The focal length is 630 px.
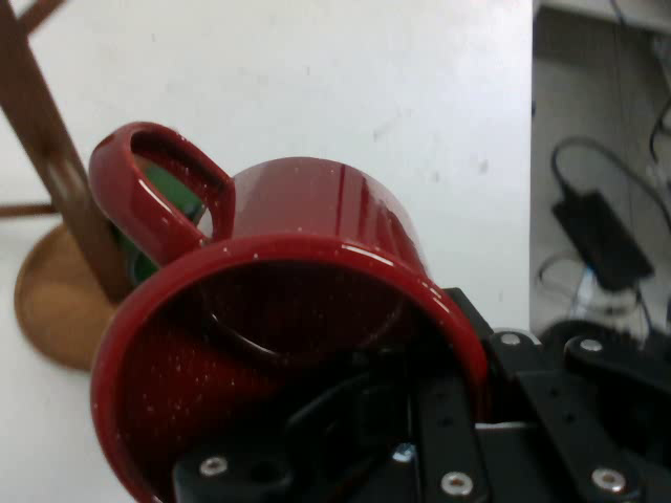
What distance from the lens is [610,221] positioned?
3.706ft

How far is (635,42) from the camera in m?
1.368

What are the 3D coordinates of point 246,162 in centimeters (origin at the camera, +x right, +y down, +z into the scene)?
(-7.8, -7.7, 55.5)

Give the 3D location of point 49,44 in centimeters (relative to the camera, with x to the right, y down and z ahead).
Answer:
(-26.6, -19.2, 59.4)

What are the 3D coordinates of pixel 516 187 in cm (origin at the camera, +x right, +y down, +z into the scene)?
(16.1, -5.7, 57.1)

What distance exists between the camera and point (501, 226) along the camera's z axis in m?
0.549

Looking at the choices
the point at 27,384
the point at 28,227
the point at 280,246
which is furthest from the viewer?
the point at 28,227

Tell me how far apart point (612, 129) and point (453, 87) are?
761 millimetres

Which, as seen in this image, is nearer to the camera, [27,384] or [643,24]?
[27,384]

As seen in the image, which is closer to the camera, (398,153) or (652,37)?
(398,153)

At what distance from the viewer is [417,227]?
1.773 ft

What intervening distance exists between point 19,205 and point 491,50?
47.8cm

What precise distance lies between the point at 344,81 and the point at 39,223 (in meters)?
0.300

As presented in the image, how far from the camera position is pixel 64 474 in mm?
423

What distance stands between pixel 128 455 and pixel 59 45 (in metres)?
0.547

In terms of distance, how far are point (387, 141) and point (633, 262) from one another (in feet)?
2.301

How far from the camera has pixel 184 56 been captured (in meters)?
0.605

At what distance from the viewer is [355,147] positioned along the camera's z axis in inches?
22.66

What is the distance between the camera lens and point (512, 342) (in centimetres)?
14.7

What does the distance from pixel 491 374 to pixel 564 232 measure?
105.9 cm

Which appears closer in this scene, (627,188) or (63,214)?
(63,214)

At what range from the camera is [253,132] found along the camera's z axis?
0.571 m

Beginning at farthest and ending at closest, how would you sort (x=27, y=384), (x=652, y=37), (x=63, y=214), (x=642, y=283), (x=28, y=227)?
1. (x=652, y=37)
2. (x=642, y=283)
3. (x=28, y=227)
4. (x=27, y=384)
5. (x=63, y=214)
